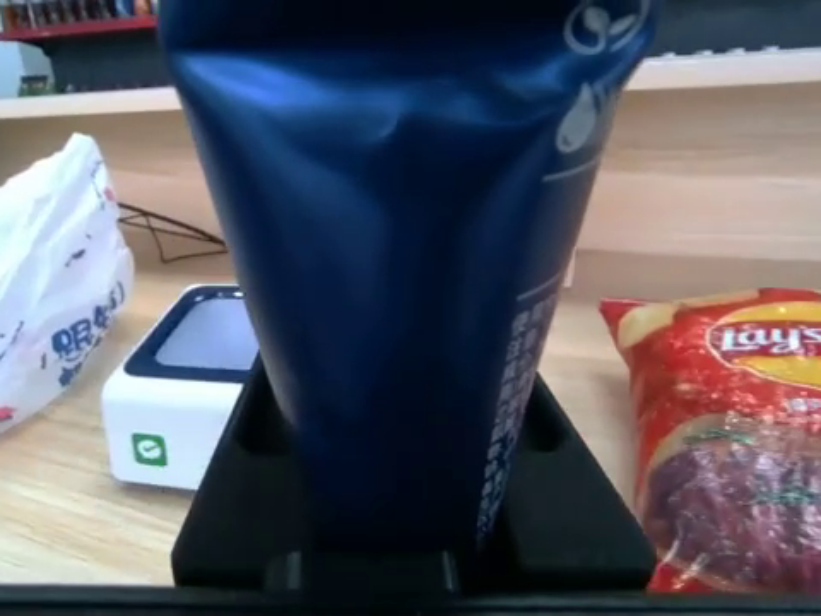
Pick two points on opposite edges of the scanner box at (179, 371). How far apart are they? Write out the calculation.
Actual size ≈ 12.3 cm
Endpoints: (130, 482), (219, 284)
Size in the image = √((219 - 130)² + (482 - 284)²) = 217 px
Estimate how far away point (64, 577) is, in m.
0.237
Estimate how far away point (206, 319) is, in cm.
30.9
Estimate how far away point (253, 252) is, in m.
0.050
